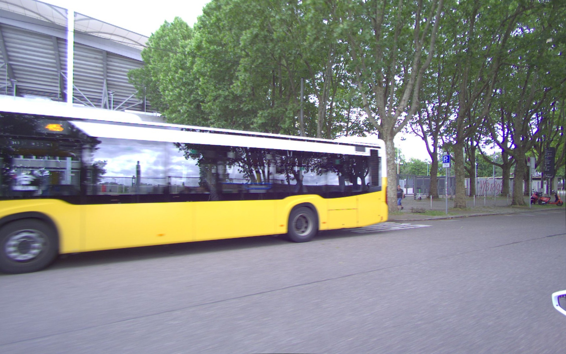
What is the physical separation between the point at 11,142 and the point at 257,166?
5727 millimetres

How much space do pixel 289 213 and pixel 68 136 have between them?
5090mm

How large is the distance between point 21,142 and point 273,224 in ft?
20.2

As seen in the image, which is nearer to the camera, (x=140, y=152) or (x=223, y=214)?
(x=223, y=214)

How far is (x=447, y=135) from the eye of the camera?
122 ft

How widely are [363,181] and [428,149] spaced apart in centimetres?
2276

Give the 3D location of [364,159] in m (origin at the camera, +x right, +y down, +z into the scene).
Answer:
(2.56, -0.60, 9.36)

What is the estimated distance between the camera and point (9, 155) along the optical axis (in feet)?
22.7

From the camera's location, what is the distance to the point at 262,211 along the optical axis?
24.3ft

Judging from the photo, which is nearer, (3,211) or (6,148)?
(3,211)

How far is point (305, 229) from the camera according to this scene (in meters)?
8.05

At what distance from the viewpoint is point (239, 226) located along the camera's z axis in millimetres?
7090

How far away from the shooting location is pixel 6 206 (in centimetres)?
504

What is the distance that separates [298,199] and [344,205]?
5.43 ft

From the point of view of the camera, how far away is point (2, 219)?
16.6ft

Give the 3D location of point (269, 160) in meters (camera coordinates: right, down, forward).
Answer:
(-0.54, -0.62, 10.27)

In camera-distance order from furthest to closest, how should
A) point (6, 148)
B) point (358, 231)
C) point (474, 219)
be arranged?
point (474, 219), point (358, 231), point (6, 148)

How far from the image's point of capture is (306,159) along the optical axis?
35.4 feet

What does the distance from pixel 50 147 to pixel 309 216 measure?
6.78 m

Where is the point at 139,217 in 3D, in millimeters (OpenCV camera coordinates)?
(-3016, 758, 6023)

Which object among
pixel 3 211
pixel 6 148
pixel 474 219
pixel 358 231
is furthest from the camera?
pixel 474 219

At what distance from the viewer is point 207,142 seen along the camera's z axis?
6.82 m

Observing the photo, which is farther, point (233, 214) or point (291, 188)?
point (291, 188)
